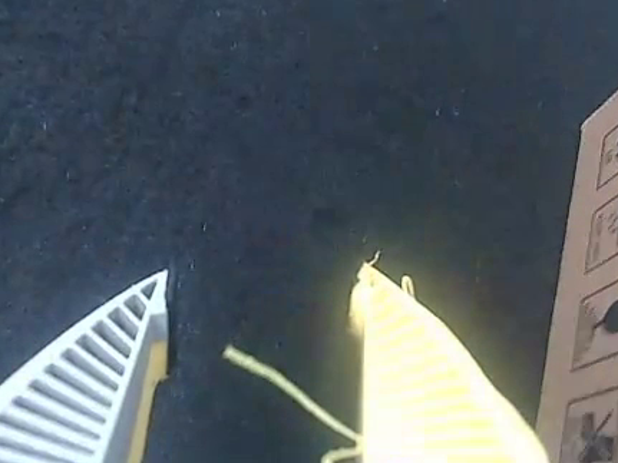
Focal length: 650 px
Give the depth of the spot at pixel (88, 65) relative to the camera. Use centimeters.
approx. 21.1 cm
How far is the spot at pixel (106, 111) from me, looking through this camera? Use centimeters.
approx. 20.6 cm
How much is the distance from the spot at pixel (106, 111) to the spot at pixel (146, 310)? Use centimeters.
approx. 10.9 cm
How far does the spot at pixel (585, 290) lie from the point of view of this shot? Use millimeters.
approx. 204 mm
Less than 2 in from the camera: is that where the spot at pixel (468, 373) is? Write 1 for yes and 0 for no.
0
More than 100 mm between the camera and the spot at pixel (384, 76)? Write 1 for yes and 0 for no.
1
